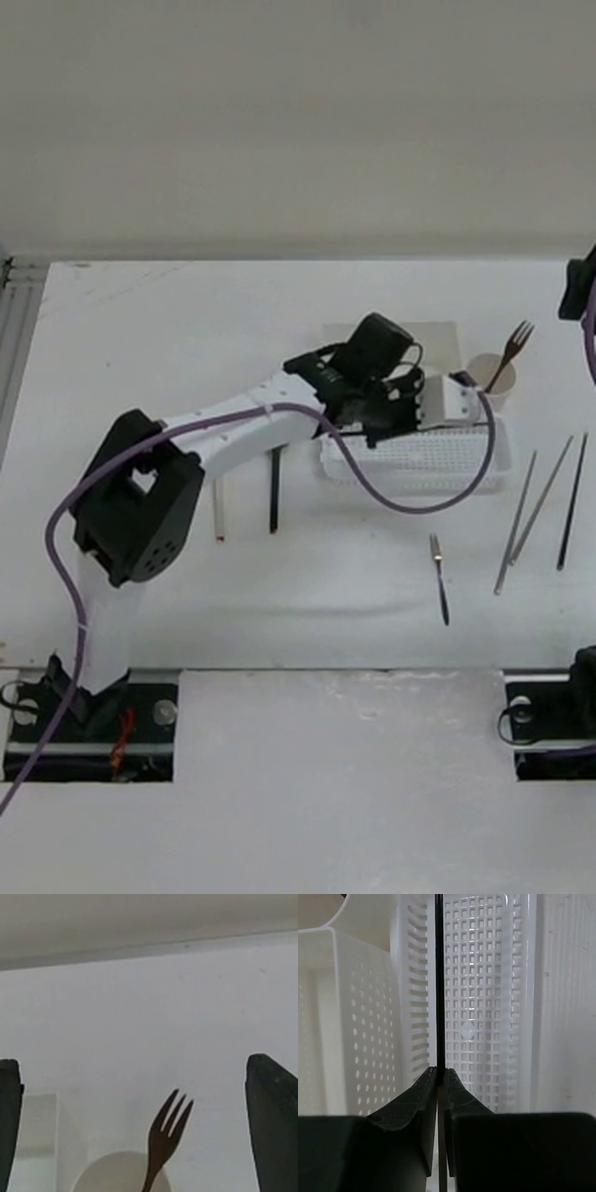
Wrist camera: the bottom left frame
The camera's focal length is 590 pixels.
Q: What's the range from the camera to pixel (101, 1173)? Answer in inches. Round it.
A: 18 inches
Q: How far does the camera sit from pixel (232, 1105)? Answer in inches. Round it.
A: 21 inches
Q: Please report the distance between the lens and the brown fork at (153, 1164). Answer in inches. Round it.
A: 17 inches
